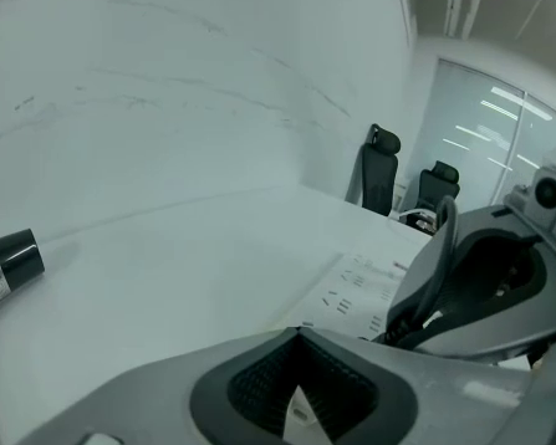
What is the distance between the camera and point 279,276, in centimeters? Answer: Looks like 19.5 centimeters.
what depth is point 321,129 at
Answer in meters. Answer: Its depth is about 0.624 meters.
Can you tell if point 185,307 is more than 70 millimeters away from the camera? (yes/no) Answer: yes
